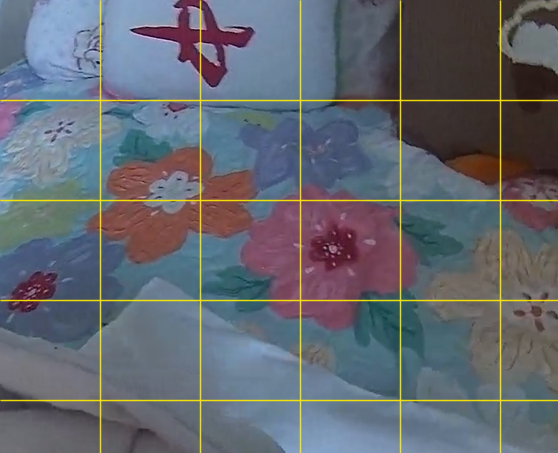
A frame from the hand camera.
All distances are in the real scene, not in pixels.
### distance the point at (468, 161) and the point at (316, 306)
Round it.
25 centimetres.

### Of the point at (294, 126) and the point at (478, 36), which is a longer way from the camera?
The point at (294, 126).

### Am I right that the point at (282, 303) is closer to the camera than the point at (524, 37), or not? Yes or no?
Yes.

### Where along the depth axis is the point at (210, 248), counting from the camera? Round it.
46 centimetres.

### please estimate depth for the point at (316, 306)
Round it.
40 centimetres.

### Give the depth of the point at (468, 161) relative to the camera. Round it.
54 centimetres.

